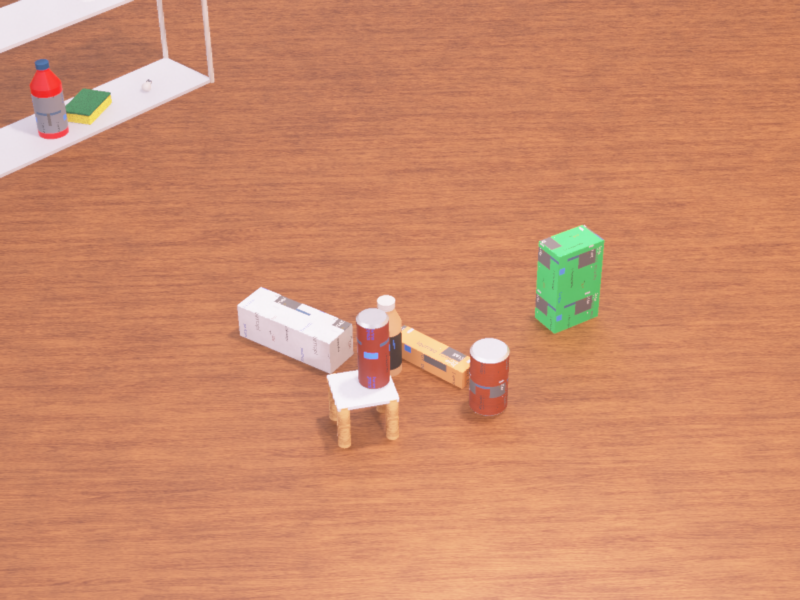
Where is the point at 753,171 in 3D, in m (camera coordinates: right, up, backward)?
(0.761, 0.277, -3.082)

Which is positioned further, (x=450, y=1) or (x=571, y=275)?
(x=450, y=1)

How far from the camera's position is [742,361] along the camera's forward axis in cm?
255.0

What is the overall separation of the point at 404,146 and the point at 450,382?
838mm

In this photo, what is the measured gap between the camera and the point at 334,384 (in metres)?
2.374

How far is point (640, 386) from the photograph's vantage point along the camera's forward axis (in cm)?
249.7

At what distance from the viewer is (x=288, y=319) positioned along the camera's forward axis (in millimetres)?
2552

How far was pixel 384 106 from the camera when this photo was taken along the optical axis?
3.340 m

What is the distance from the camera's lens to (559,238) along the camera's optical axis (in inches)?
101.15

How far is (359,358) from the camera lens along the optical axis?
2.334m

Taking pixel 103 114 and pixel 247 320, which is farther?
pixel 103 114

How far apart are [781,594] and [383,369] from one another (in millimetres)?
709

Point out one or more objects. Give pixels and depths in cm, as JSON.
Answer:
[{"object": "box", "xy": [568, 278], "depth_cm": 256.4}]

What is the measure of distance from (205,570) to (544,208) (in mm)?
1171

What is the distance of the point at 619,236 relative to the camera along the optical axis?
2.882 m

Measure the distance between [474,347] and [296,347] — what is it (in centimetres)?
34.7

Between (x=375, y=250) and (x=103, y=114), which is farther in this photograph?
(x=103, y=114)

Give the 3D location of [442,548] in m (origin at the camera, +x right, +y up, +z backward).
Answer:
(0.065, -0.380, -2.187)
